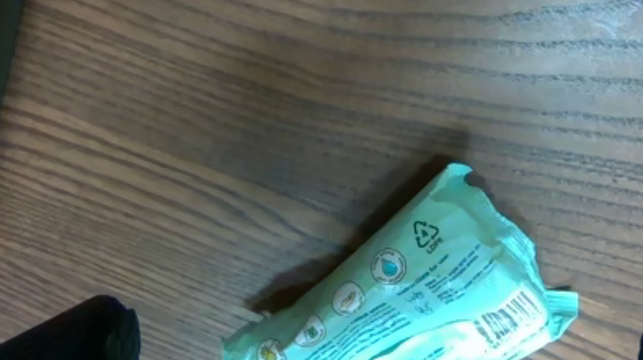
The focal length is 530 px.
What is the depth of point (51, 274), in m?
0.236
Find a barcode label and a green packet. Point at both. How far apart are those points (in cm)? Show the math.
Barcode label: pixel (513, 321), depth ≈ 19.7 cm
Green packet: pixel (433, 308), depth ≈ 19.3 cm
Gap in the image plane ≈ 3.1 cm
Depth gap = 19.7 - 19.3 = 0.4 cm
Total distance = sqrt(gap in the image plane^2 + depth gap^2) = sqrt(3.1^2 + 0.4^2) = 3.1 cm
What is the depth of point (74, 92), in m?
0.217
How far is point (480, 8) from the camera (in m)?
0.195
